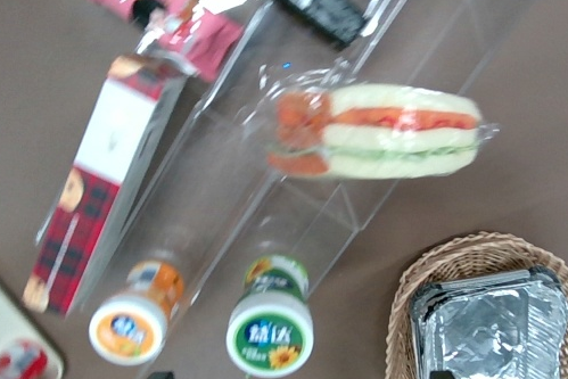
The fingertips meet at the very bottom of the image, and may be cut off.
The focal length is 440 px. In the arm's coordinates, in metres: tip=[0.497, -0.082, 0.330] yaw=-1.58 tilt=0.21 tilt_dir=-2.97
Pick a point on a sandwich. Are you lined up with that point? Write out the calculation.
Sandwich: pixel (360, 130)
Spot straight below the gripper: (313, 171)
Offset right in the image ≈ 0.028 m
Offset up in the image ≈ 0.073 m
Image right, in the arm's axes = (cos(yaw), sin(yaw)) = (cos(-1.58), sin(-1.58)) = (-0.009, -1.000)
Image up, in the arm's axes = (-sin(yaw), cos(yaw)) = (1.000, -0.009)
Move = offset right · image right + offset up · image up = 0.028 · (-0.009, -1.000) + 0.073 · (1.000, -0.009) = (0.073, -0.029) m
Target = tip + move = (0.497, -0.082) + (0.073, -0.029) = (0.570, -0.111) m
Length of the move = √(0.073² + (-0.029)²) = 0.079 m
Lined up (within 0.02 m)? 0.079 ≥ 0.02, so no
